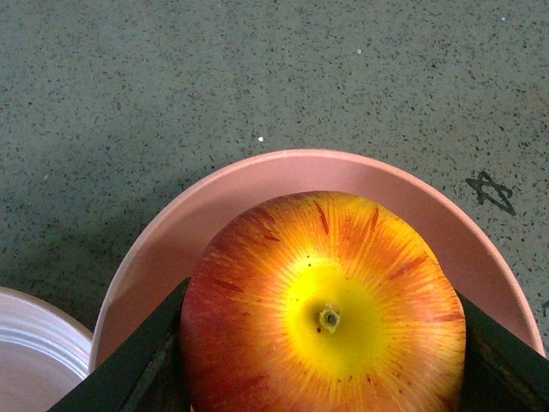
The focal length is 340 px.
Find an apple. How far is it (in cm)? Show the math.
Pixel: (321, 306)
Edges: (184, 301), (459, 301)
Apparent size = 459 - 184 = 275 px
Real size ≈ 5.9 cm
Distance from the camera = focal length × real size / apparent size = 340 × 5.9 / 275 = 7.3 cm
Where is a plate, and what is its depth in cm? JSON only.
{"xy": [204, 205], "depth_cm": 11.7}
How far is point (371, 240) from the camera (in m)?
0.074
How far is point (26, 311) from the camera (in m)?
0.129
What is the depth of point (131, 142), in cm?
18.8
